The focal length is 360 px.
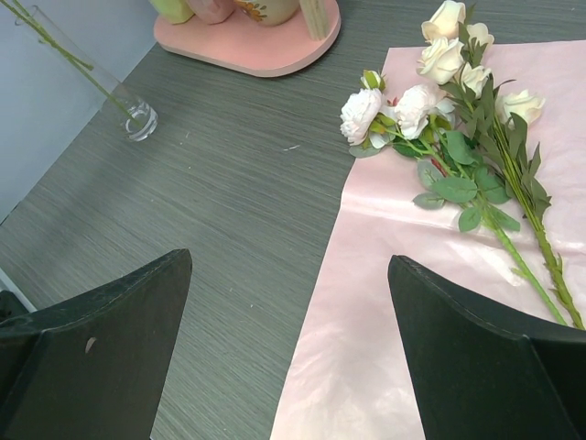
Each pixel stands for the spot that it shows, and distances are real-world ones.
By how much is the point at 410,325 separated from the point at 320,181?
33.5 cm

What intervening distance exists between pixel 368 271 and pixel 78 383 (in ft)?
1.068

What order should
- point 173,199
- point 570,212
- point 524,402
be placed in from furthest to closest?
point 173,199
point 570,212
point 524,402

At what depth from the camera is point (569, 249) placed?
32.3cm

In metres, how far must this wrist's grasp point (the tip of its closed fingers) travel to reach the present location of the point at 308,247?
0.264

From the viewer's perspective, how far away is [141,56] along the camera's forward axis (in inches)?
28.13

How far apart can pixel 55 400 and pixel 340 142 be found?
0.428m

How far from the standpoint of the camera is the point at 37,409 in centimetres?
6.5

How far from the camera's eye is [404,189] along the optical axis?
398mm

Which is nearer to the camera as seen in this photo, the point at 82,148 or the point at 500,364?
the point at 500,364

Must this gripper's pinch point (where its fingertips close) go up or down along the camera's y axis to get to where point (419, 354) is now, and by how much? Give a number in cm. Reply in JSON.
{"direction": "down", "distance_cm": 2.5}

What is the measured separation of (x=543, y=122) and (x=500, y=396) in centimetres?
41.3

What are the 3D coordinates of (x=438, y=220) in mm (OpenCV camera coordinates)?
(149, 1, 371)

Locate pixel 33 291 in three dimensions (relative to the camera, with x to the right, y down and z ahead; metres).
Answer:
(-0.386, 0.106, 0.524)

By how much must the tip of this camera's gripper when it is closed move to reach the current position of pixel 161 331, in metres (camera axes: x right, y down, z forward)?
(-0.041, 0.019, -0.030)

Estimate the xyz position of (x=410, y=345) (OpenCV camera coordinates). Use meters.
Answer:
(0.039, 0.043, 0.121)

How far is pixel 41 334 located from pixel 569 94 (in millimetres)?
499

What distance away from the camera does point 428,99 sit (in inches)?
15.07

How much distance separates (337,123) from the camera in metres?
0.475

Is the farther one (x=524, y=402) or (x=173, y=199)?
(x=173, y=199)

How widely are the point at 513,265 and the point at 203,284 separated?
333 mm

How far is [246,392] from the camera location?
364mm

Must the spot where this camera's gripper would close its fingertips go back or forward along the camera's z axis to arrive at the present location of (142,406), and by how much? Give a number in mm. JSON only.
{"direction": "back", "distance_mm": 45}

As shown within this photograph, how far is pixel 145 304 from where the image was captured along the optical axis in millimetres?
105

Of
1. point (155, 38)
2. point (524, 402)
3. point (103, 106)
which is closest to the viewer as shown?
point (524, 402)

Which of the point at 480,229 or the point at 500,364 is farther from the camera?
the point at 480,229

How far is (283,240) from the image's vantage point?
42.6cm
